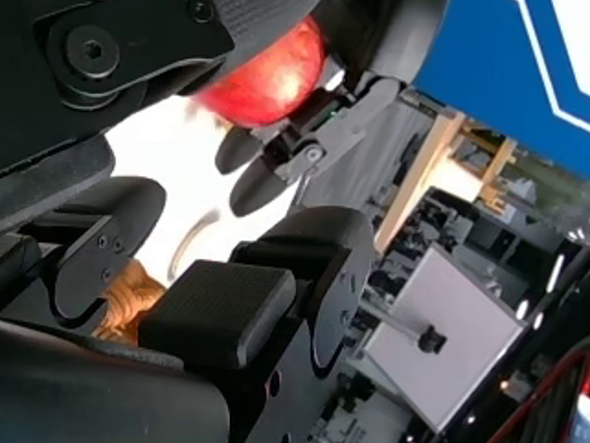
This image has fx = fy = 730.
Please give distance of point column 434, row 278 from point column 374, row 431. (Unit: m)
Approx. 3.83 m
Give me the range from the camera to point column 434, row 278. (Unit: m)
Approx. 2.06 m
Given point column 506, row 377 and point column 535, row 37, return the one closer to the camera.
Point column 535, row 37
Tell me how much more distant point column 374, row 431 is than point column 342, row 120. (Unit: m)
Approx. 5.22 m
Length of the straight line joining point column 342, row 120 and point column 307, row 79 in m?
Approx. 0.03 m
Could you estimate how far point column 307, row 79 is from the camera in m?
Approx. 0.39 m
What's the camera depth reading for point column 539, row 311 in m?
Approx. 5.88 m
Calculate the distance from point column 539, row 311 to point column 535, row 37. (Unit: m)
Approx. 4.96 m
